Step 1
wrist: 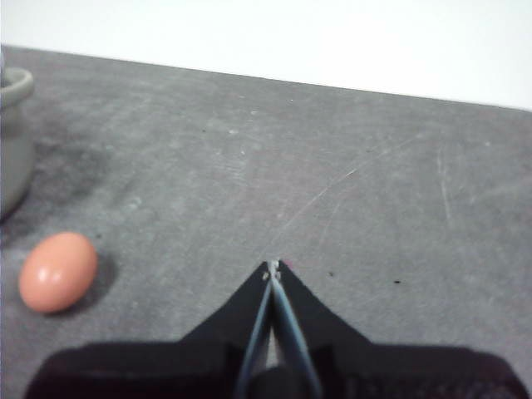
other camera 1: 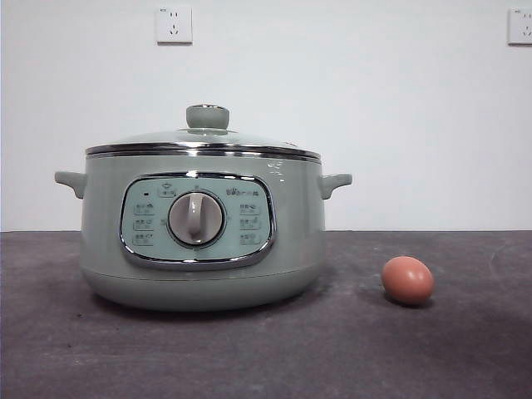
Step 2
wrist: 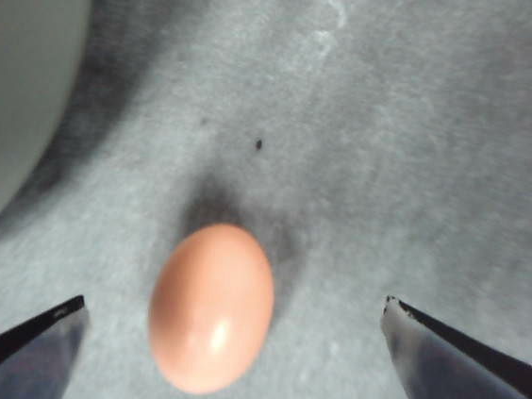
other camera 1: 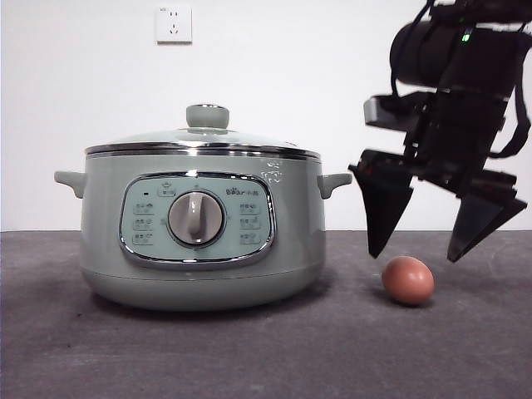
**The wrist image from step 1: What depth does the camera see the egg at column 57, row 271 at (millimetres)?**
238

